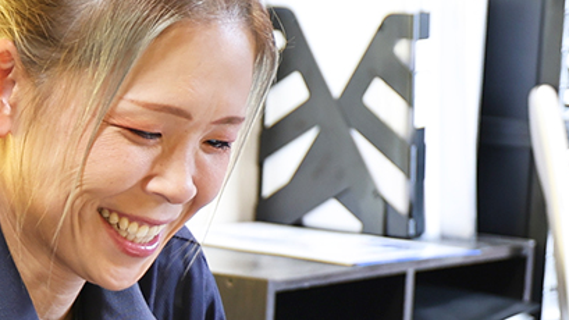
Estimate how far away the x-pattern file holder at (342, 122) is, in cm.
229.9
